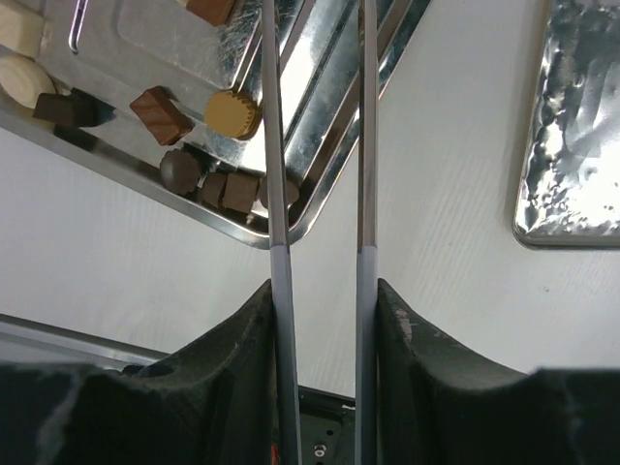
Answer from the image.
L/R of the steel tray seen at (130, 46) w.r.t. gripper: left
tool tip to the steel tray seen at (130, 46) along axis: 18 cm
